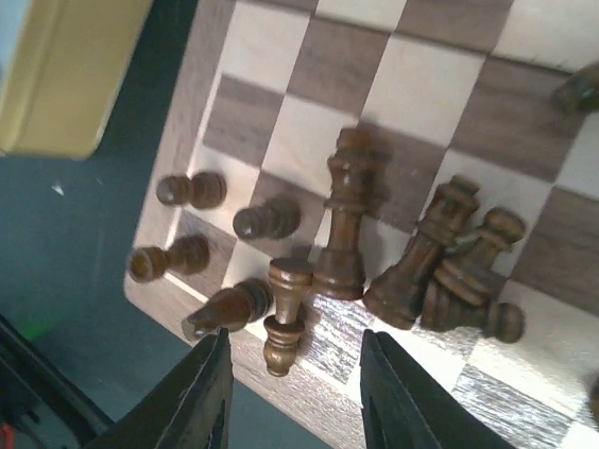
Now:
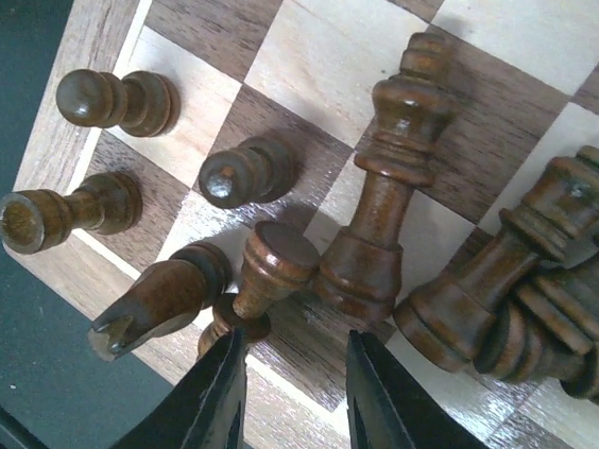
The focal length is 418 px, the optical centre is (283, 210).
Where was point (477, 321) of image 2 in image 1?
[410, 293]
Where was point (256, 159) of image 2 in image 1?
[266, 212]
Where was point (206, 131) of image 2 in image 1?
[242, 201]
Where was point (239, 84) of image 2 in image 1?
[258, 170]
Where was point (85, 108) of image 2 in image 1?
[171, 196]
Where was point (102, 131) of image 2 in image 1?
[182, 210]
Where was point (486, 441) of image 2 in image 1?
[453, 390]
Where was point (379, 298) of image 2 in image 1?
[350, 286]
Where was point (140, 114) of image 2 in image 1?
[202, 196]
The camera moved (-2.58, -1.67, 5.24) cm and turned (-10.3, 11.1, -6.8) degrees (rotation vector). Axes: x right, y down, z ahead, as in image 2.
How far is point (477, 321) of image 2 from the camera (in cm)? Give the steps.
Match in image 1: (410, 293)
Lens distortion: small
Corrected for the turn = (410, 293) rotated by (10.3, -11.1, 6.8) degrees = (318, 224)
Parallax in x = 318 - 477 = -159 px
Pixels from centre = 318 - 283 = 35 px
Depth = (focal length · move right - pixels from centre · move ahead) / parallax = (418 · (-2.58) - 35 · 5.24) / (-159) = (-1078.44 - 183.4) / (-159) = -1261.84 / (-159) = 7.9 cm
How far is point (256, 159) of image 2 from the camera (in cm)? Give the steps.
Match in image 1: (266, 212)
Lens distortion: small
Corrected for the turn = (266, 212) rotated by (10.3, -11.1, 6.8) degrees = (187, 128)
Parallax in x = 187 - 256 = -69 px
Pixels from centre = 187 - 283 = -96 px
Depth = (focal length · move right - pixels from centre · move ahead) / parallax = (418 · (-2.58) - (-96) · 5.24) / (-69) = (-1078.44 - (-503.04)) / (-69) = -575.4 / (-69) = 8.3 cm
